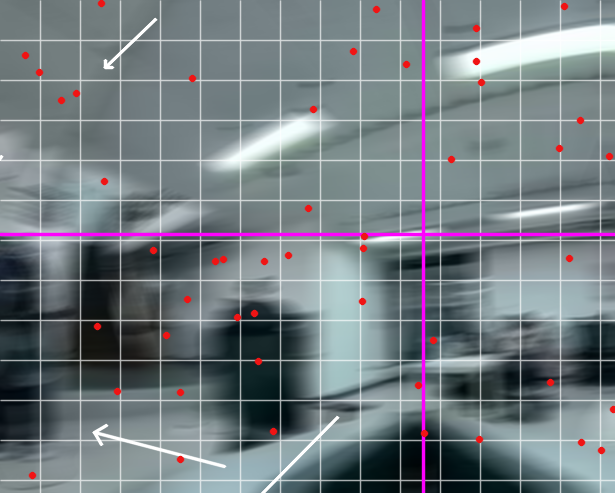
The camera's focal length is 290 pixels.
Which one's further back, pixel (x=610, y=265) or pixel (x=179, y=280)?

pixel (x=179, y=280)

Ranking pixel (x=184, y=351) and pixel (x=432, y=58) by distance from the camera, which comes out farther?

pixel (x=184, y=351)

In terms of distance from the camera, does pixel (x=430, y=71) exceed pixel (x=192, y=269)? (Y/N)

N

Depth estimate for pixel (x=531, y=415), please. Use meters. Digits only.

2.0

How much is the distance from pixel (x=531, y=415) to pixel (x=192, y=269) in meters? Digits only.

6.0

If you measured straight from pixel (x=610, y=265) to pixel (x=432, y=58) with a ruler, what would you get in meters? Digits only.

4.7

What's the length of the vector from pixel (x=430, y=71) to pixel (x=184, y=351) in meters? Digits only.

5.9

